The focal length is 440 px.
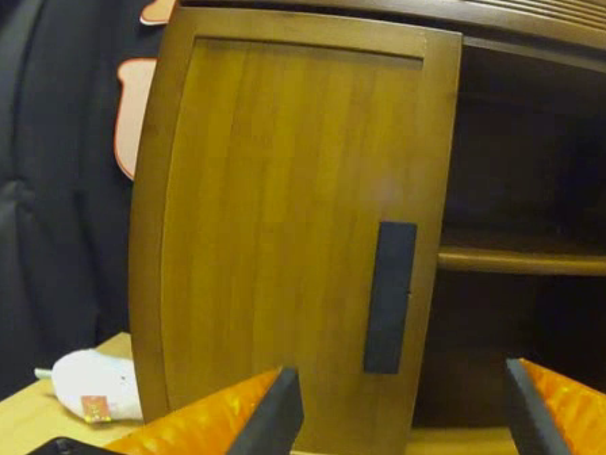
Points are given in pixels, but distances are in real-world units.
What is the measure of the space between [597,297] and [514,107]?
1.284 ft

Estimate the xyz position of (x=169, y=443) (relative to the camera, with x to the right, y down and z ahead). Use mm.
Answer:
(-39, 66, 101)

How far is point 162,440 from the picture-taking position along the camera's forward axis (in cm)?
10.2

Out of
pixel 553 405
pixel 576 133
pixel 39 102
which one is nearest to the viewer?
pixel 553 405

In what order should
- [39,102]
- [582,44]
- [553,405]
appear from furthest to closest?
[39,102], [582,44], [553,405]

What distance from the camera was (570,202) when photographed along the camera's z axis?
2.066ft

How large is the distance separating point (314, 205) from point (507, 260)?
185mm

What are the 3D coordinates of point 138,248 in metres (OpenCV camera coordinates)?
(-0.154, 0.025, 0.386)

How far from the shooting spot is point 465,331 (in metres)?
0.754

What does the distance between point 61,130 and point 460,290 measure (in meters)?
0.984

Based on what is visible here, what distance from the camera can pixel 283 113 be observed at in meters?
0.360

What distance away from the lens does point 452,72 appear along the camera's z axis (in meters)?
0.335

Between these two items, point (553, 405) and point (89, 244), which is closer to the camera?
point (553, 405)

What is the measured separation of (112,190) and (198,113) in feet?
2.294

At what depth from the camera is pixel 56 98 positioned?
0.901 m

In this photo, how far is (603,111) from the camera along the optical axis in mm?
507

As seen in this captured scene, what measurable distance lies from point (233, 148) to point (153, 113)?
8.6 centimetres

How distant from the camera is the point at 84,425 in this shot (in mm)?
549

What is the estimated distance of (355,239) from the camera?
36.9cm

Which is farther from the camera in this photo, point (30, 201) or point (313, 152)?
point (30, 201)

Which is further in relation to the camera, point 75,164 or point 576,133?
point 75,164

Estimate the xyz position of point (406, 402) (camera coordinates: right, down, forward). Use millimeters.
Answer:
(92, 201, 393)

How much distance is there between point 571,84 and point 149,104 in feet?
1.491
